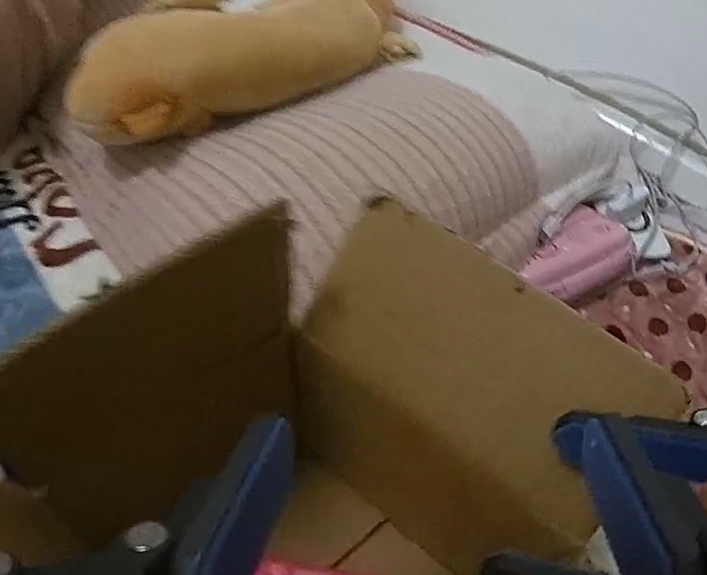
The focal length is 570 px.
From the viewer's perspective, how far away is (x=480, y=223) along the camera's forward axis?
0.38 m

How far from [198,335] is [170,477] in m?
0.08

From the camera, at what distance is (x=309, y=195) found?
356 mm

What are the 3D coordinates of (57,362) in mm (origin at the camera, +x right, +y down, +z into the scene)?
(-93, 23, 160)

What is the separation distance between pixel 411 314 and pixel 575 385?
0.07 metres

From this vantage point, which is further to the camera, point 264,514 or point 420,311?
point 420,311

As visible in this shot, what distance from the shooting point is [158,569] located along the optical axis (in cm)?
7.6

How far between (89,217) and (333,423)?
31.5 cm

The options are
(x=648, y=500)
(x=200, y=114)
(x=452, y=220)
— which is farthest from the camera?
(x=200, y=114)

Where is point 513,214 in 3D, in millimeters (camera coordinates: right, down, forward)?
(116, -53, 401)

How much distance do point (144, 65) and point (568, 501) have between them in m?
0.39

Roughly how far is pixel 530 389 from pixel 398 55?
1.332ft

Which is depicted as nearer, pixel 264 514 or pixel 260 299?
pixel 264 514

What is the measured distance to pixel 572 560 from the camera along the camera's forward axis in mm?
184

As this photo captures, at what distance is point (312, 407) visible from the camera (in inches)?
10.97

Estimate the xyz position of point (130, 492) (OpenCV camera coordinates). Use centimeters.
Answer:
(-9.8, 8.7, 22.0)

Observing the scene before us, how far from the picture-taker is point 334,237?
1.120ft

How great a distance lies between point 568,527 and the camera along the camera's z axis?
0.592 ft

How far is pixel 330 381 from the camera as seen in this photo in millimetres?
249

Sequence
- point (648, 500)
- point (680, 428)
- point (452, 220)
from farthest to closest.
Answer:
point (452, 220) > point (680, 428) > point (648, 500)

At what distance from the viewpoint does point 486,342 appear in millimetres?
202

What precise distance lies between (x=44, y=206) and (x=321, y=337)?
37.5cm

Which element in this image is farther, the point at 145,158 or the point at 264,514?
the point at 145,158
